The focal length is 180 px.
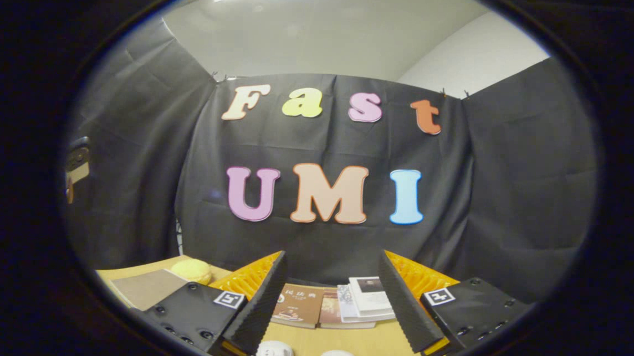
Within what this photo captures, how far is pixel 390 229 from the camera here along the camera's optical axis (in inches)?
30.69

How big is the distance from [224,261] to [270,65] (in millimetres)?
2132

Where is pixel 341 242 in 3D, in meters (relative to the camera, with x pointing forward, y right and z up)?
(0.803, 0.108, -0.351)

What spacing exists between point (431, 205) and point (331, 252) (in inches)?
22.55

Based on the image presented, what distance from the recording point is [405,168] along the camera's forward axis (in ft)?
2.77

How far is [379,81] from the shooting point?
38.54 inches

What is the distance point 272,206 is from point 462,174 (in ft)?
3.48

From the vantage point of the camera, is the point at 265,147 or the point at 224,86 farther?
the point at 224,86

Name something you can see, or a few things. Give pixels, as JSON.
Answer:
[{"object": "smooth pale wooden counter", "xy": [376, 347]}]

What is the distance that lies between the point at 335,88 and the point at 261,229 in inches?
40.08

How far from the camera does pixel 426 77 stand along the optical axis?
1264 mm

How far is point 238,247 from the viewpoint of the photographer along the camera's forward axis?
2.745ft

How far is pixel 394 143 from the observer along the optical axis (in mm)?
872

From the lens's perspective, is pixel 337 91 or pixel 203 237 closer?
pixel 203 237

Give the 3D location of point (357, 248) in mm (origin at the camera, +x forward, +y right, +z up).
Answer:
(784, 183, -381)

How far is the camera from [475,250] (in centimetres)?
60.2

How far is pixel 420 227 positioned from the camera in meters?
0.75

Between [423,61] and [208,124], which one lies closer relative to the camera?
[208,124]
